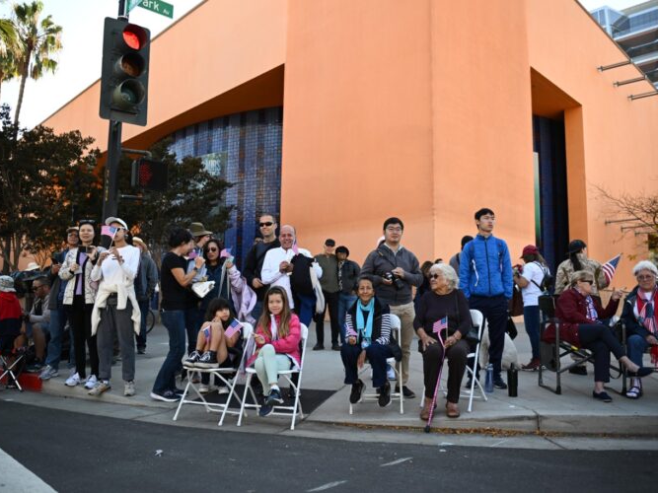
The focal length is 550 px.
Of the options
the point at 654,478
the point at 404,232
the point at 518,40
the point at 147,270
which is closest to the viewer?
the point at 654,478

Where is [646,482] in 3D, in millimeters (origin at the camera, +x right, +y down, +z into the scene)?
(1979, 1473, 3479)

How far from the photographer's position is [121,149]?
6.46m

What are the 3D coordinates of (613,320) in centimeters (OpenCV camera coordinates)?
(343, 90, 673)

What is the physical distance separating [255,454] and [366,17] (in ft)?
44.0

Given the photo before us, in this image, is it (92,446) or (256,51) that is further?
(256,51)

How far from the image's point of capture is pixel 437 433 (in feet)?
15.9

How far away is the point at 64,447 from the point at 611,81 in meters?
24.2

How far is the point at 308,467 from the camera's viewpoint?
3.79 m

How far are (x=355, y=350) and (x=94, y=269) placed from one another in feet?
10.1

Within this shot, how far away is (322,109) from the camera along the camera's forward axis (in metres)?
15.6

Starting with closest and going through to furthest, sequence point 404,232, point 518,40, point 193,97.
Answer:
point 404,232
point 518,40
point 193,97

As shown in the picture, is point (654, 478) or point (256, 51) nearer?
point (654, 478)

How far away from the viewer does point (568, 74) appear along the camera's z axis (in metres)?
19.2

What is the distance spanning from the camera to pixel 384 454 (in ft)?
13.6

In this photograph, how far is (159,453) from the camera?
4.14m

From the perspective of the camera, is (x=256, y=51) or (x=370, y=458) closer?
(x=370, y=458)

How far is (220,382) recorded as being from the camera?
21.3 feet

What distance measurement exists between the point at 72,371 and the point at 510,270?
5824 mm

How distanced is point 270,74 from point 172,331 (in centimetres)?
1346

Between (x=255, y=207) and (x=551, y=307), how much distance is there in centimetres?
1512

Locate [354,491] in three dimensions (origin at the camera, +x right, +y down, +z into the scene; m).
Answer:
(0.15, 1.47, 3.31)

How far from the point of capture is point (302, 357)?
5488mm
